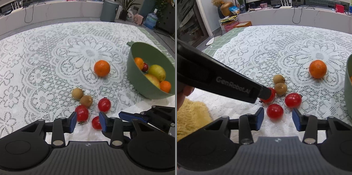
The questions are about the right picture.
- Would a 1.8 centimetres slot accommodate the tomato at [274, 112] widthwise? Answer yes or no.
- No.
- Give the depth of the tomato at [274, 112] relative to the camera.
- 7.4 inches.
